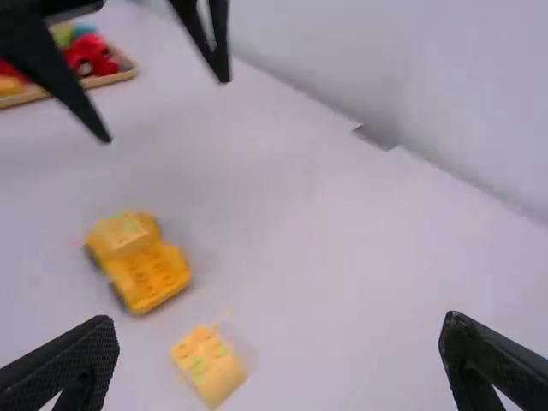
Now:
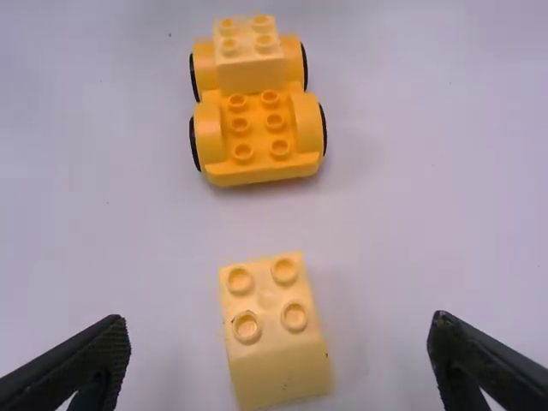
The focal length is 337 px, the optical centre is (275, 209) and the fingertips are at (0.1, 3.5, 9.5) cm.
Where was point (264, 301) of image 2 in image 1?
[200, 351]
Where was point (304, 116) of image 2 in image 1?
[171, 256]
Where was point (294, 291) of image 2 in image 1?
[213, 339]
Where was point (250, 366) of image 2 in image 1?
[208, 382]
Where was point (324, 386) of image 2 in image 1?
[242, 375]
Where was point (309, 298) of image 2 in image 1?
[221, 339]
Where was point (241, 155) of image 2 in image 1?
[150, 291]
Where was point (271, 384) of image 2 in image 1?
[220, 387]
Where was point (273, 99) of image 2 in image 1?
[150, 255]
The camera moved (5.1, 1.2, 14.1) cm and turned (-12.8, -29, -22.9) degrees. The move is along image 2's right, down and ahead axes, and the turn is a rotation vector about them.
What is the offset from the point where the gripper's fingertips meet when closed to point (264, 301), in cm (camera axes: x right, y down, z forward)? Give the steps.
In image 1: (200, 351)
Lens distortion: small
With the camera's turn undone = (200, 351) rotated by (12.8, 29, 22.9) degrees = (338, 264)
Parallax in x = 338 - 264 = 74 px
Pixels from centre = 338 - 275 = 63 px
Depth = (focal length · move right - pixels from centre · move ahead) / parallax = (337 · 5.1 - 63 · 14.1) / 74 = (1718.7 - 888.3) / 74 = 830.4 / 74 = 11.2 cm
Right of the camera = (x - centre x) · depth / focal length = (264 - 275) · 11.2 / 337 = -0.4 cm
Down from the camera = (y - centre y) · depth / focal length = (301 - 209) · 11.2 / 337 = 3.1 cm
From the fingertips = (right, down, depth) - fingertips = (-0.4, 3.1, 11.2) - (0.1, 3.5, 9.5) = (-0.5, -0.4, 1.7) cm
Between the fingers? no
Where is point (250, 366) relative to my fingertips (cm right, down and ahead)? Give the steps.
In image 1: (208, 382)
Lens distortion: small
With the camera's turn undone = (208, 382) rotated by (12.8, 29, 22.9) degrees = (334, 292)
Parallax in x = 334 - 250 = 84 px
Pixels from centre = 334 - 275 = 59 px
Depth = (focal length · move right - pixels from centre · move ahead) / parallax = (337 · 5.1 - 59 · 14.1) / 84 = (1718.7 - 831.9) / 84 = 886.8 / 84 = 10.6 cm
Right of the camera = (x - centre x) · depth / focal length = (250 - 275) · 10.6 / 337 = -0.8 cm
Down from the camera = (y - centre y) · depth / focal length = (366 - 209) · 10.6 / 337 = 4.9 cm
From the fingertips = (right, down, depth) - fingertips = (-0.8, 4.9, 10.6) - (0.1, 3.5, 9.5) = (-0.9, 1.4, 1.1) cm
Between the fingers? no
